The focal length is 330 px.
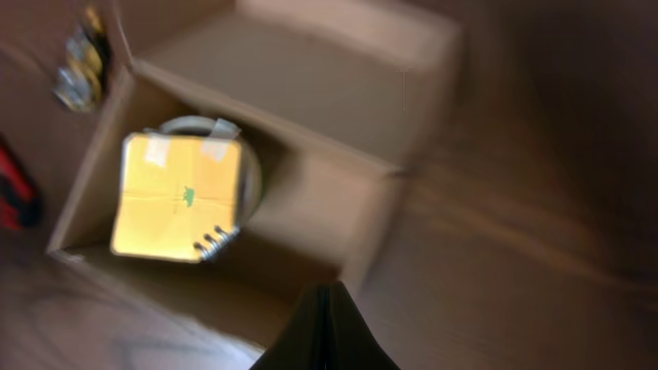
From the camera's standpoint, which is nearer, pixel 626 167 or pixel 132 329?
pixel 626 167

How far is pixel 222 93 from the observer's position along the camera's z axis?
21.5cm

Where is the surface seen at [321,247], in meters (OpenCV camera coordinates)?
(-0.004, 0.057, 0.300)

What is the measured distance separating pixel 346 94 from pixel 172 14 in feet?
0.711

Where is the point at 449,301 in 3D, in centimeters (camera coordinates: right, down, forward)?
(10.8, 10.4, 29.1)

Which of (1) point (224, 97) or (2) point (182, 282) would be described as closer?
(1) point (224, 97)

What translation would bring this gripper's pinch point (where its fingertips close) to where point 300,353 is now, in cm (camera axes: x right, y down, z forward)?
(-0.5, -0.3, -3.3)

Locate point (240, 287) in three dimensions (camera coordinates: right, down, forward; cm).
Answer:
(-7.5, 9.1, 29.1)

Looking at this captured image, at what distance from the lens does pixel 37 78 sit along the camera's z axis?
33.5cm

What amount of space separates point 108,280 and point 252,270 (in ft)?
0.386

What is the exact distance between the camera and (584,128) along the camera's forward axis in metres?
0.289

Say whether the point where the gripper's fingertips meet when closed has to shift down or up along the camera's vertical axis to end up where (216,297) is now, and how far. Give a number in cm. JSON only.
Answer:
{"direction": "down", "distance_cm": 5.0}

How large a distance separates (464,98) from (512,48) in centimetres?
6.2

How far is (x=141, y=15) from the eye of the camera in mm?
329

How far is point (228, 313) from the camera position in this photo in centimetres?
22.8

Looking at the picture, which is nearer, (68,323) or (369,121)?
(369,121)

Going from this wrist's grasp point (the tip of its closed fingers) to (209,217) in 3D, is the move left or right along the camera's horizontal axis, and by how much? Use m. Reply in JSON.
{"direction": "left", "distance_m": 0.075}

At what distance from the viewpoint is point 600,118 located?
0.945 feet

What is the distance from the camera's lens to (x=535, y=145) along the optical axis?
29.2 cm

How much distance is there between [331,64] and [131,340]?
31.3cm

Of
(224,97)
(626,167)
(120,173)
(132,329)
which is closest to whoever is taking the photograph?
(224,97)

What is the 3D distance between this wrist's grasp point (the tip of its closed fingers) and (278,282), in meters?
0.219

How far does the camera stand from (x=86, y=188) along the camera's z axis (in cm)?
22.0

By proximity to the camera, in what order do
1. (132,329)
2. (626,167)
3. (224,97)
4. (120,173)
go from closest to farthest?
(224,97), (120,173), (626,167), (132,329)

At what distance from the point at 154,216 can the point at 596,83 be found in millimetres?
373

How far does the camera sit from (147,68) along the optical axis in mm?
221

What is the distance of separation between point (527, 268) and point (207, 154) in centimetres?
27.8
